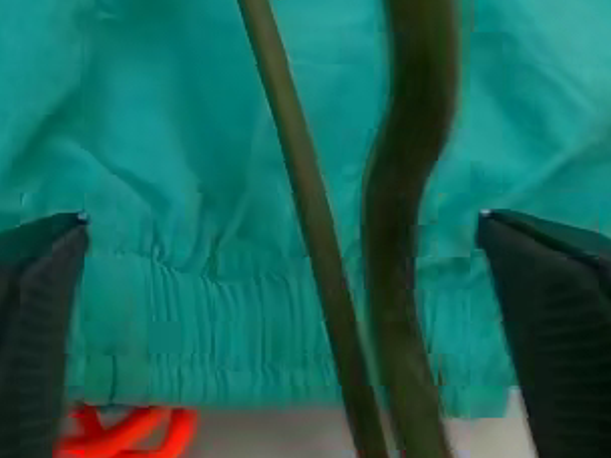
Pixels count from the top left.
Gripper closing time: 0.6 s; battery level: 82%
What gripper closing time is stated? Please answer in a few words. 0.6 s
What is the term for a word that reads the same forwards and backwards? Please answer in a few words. A palindrome
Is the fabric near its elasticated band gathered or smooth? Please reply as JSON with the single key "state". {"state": "gathered"}
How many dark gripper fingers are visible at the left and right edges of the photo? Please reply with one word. Two
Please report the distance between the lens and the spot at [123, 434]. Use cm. It's about 12.6 cm away.
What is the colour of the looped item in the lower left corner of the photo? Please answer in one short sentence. The looped item is bright red-orange.
